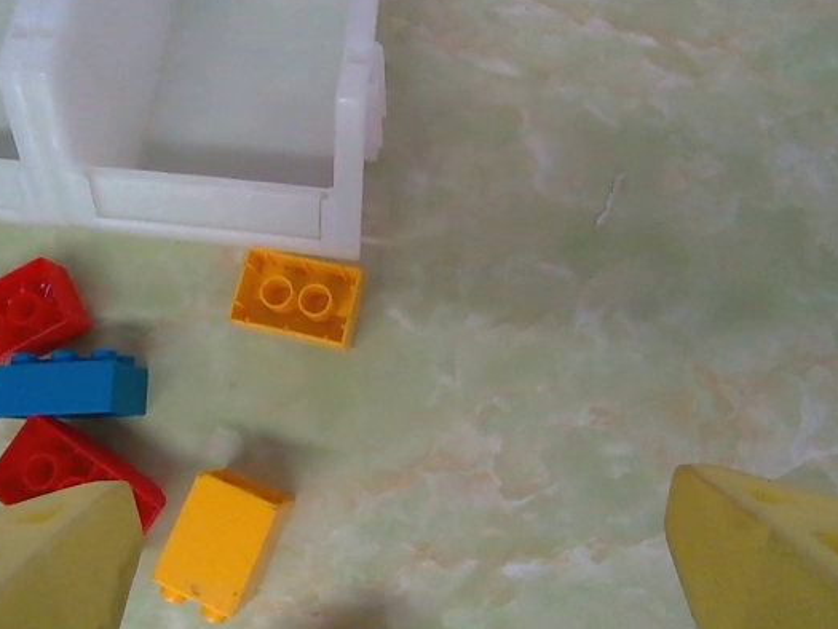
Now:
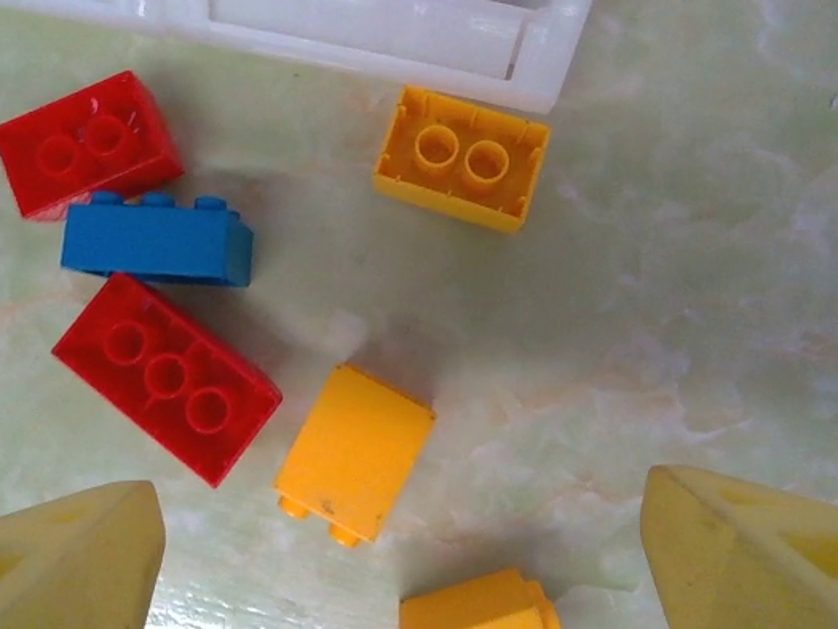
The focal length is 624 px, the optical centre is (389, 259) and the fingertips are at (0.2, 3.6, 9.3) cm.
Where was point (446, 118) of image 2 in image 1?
[286, 269]
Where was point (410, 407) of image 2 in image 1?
[256, 502]
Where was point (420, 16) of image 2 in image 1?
[248, 201]
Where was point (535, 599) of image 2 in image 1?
out of view
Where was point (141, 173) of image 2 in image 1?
[53, 334]
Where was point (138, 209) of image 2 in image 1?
[46, 365]
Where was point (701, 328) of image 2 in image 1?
[508, 412]
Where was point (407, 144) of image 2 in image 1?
[255, 293]
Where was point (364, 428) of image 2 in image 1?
[222, 522]
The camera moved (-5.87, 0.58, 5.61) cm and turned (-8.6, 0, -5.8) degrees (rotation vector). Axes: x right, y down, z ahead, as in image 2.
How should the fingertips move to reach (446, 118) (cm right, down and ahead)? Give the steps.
In image 1: (286, 269)
Lens distortion: small
Without the rotation = (286, 269) rotated by (8.6, 0, 5.8) degrees = (289, 164)
Parallax in x = 289 − 446 = -157 px
Pixels from centre = 289 − 389 = -100 px
Depth = (focal length × move right − pixels from centre × move ahead) / parallax = (624 × (-5.87) − (-100) × 5.61) / (-157) = (-3662.88 − (-561)) / (-157) = -3101.88 / (-157) = 19.8 cm
Right of the camera = (x − centre x) × depth / focal length = (446 − 389) × 19.8 / 624 = 1.8 cm
Down from the camera = (y − centre y) × depth / focal length = (118 − 259) × 19.8 / 624 = -4.5 cm
From the fingertips = (right, down, depth) − fingertips = (1.8, -4.5, 19.8) − (0.2, 3.6, 9.3) = (1.6, -8.1, 10.5) cm
Would the fingertips close on that exact spot? no
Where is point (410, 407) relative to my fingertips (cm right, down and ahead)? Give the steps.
In image 1: (256, 502)
Lens distortion: small
Without the rotation = (256, 502) rotated by (8.6, 0, 5.8) degrees = (244, 386)
Parallax in x = 244 − 410 = -166 px
Pixels from centre = 244 − 389 = -145 px
Depth = (focal length × move right − pixels from centre × move ahead) / parallax = (624 × (-5.87) − (-145) × 5.61) / (-166) = (-3662.88 − (-813.45)) / (-166) = -2849.43 / (-166) = 17.2 cm
Right of the camera = (x − centre x) × depth / focal length = (410 − 389) × 17.2 / 624 = 0.6 cm
Down from the camera = (y − centre y) × depth / focal length = (407 − 259) × 17.2 / 624 = 4.1 cm
From the fingertips = (right, down, depth) − fingertips = (0.6, 4.1, 17.2) − (0.2, 3.6, 9.3) = (0.4, 0.5, 7.9) cm
Would the fingertips close on that exact spot? no
